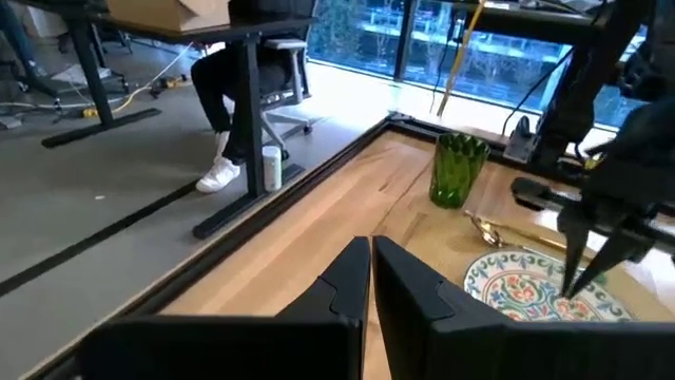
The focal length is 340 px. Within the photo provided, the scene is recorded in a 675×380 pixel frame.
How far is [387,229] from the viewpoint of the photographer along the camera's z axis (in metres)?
0.532

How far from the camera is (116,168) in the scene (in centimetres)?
192.0

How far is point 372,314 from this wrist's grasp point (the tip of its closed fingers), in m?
0.317

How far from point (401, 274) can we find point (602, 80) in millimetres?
682

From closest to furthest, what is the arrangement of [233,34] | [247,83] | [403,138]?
[403,138], [233,34], [247,83]

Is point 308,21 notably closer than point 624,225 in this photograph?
No

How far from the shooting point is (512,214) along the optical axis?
58.4cm

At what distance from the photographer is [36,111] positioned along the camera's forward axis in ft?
8.054

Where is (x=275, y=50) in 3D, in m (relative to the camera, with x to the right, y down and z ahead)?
(-0.346, -0.760, 1.815)

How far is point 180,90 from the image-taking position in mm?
2977

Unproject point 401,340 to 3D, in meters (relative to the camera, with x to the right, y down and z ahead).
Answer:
(0.013, 0.033, 0.075)

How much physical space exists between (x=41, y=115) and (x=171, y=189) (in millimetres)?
1500

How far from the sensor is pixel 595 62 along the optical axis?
1.845ft

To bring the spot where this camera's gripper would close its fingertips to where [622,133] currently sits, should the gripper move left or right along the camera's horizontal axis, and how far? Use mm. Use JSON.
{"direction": "right", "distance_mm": 258}

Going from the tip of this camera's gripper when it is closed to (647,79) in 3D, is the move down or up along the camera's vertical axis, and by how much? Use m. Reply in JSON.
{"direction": "up", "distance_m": 0.127}

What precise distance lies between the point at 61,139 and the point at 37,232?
0.937 metres

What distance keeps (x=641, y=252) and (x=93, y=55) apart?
2663 millimetres

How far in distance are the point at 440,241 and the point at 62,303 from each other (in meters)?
1.349

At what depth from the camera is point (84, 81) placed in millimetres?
2610

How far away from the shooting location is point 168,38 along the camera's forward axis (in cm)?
104.4

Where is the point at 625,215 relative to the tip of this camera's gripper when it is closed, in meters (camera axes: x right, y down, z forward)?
(0.244, 0.001, 0.191)

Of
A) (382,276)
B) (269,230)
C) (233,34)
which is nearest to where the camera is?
(382,276)

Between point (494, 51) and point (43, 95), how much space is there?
376.1cm

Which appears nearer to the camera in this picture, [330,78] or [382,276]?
[382,276]

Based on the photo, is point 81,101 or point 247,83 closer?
point 247,83

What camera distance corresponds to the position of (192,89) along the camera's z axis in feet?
9.895

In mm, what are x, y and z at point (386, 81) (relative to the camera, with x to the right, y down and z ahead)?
(473, -1145, 3518)
